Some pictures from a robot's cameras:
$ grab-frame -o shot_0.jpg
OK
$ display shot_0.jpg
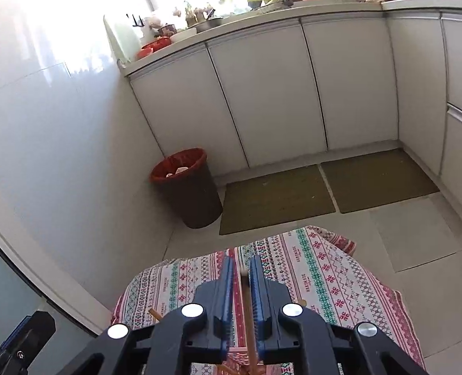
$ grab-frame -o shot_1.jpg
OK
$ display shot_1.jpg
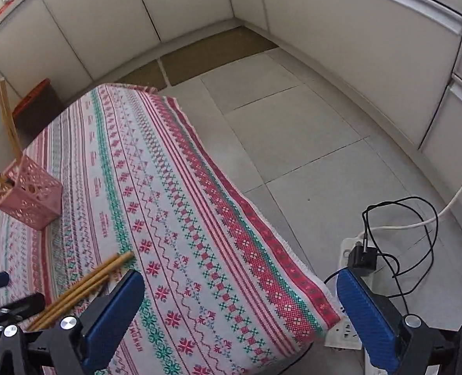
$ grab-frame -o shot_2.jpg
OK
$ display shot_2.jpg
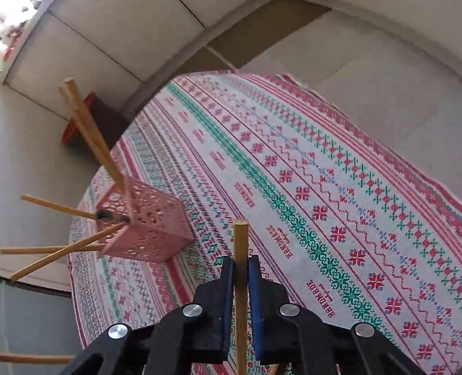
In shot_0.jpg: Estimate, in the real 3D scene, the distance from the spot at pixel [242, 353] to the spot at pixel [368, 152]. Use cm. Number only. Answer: 116.0
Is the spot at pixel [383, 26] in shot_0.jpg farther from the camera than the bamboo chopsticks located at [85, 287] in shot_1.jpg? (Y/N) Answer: Y
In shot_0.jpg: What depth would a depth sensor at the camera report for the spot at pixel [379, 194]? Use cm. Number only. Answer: 87.3
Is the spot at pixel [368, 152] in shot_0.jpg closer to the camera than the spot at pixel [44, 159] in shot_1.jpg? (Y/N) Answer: N
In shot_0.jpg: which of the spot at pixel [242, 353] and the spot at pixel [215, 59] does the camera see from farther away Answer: spot at pixel [215, 59]
